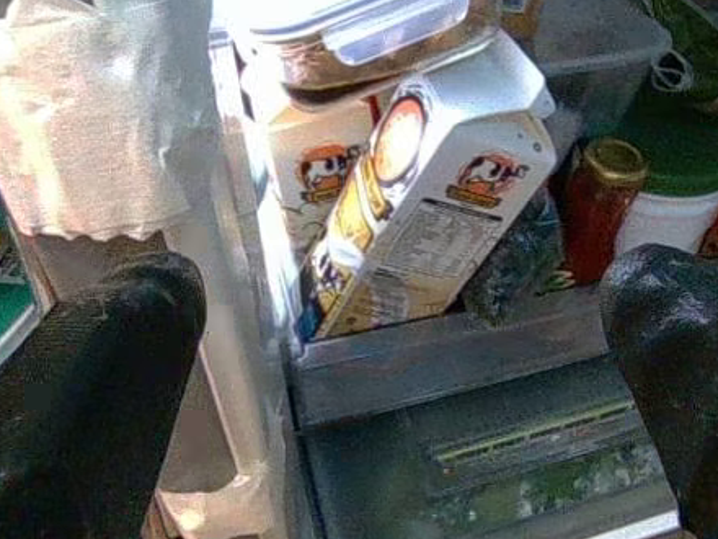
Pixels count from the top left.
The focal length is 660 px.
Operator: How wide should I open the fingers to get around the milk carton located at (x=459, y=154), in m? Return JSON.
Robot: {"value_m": 0.089}
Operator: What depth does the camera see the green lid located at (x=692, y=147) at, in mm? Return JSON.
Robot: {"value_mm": 418}
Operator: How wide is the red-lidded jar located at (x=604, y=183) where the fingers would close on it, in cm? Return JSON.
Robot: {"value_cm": 3.6}
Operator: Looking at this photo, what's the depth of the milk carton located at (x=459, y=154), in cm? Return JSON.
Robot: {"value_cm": 32.2}
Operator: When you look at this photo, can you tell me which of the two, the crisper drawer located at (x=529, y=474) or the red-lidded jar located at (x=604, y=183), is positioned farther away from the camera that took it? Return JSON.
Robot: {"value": "crisper drawer"}
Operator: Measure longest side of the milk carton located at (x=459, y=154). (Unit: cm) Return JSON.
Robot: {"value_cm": 19.9}
